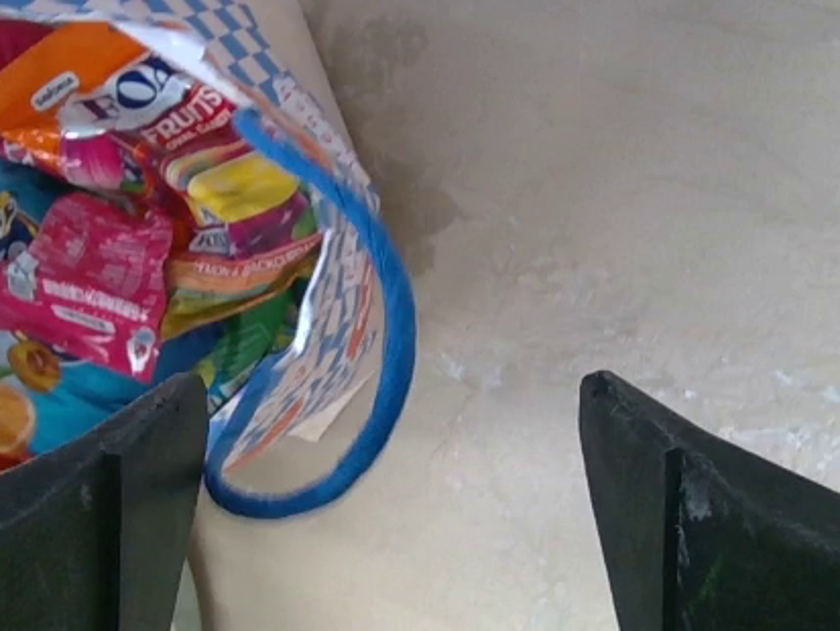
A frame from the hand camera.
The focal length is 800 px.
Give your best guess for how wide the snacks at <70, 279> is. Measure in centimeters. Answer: Looks like 8 cm.
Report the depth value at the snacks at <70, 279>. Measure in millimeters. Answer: Its depth is about 353 mm.
